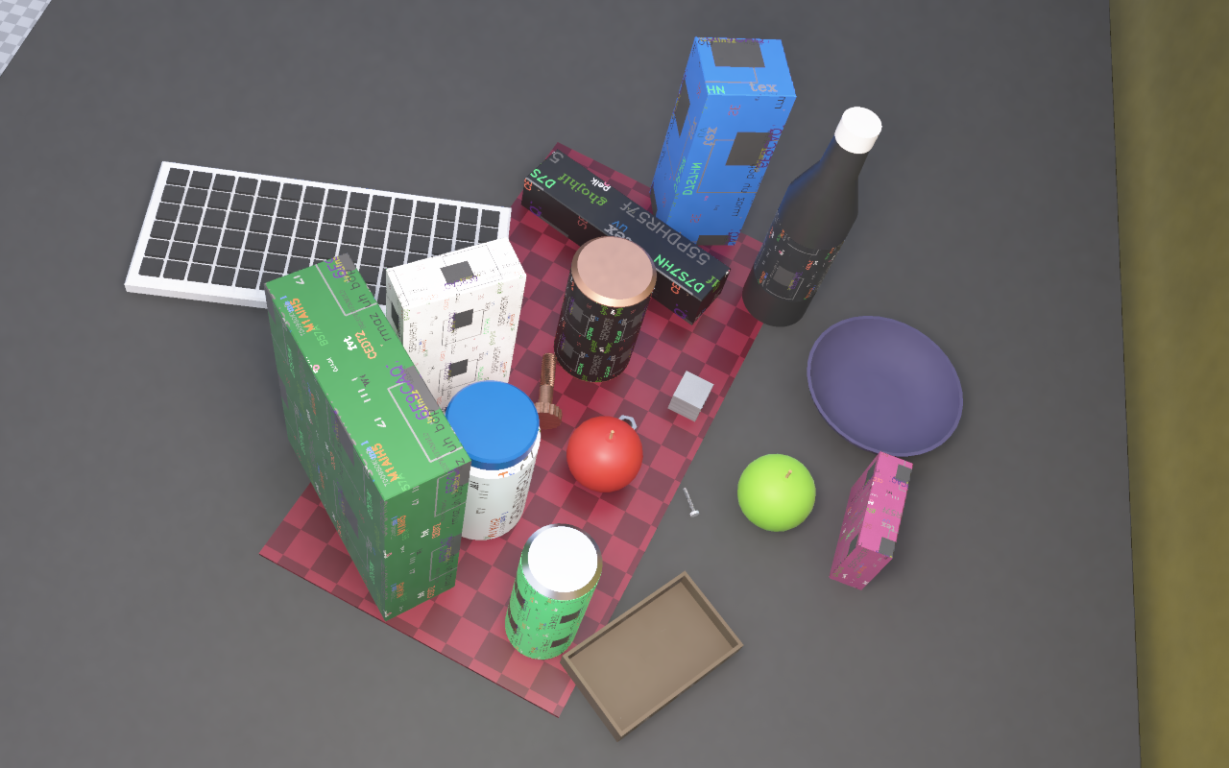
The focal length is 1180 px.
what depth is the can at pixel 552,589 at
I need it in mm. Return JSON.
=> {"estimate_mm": 747}
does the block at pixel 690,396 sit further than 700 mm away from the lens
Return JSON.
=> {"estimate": true}
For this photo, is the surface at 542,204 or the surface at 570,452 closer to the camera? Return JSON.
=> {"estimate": "surface at 570,452"}
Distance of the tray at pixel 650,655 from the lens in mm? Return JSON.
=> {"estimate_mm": 873}
